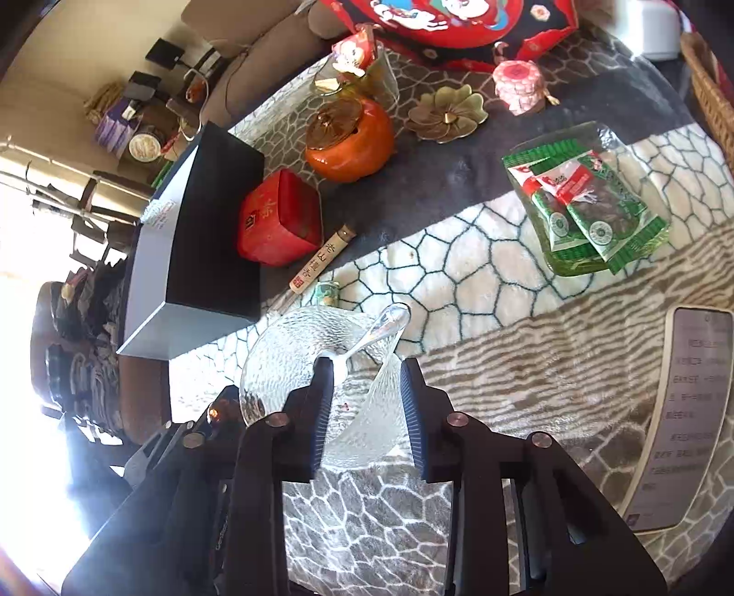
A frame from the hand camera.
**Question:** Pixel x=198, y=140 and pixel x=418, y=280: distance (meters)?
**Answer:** 0.386 meters

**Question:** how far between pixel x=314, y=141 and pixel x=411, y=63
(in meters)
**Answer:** 0.194 meters

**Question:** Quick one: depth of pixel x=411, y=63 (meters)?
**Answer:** 0.271 meters

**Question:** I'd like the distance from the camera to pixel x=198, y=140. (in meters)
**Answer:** 0.328 meters

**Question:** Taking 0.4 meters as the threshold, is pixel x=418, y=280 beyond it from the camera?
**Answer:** No

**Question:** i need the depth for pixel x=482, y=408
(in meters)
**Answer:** 0.168 meters

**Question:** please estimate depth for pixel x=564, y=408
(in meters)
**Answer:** 0.137 meters

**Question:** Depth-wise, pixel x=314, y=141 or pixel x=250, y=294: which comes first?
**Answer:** Pixel x=314, y=141

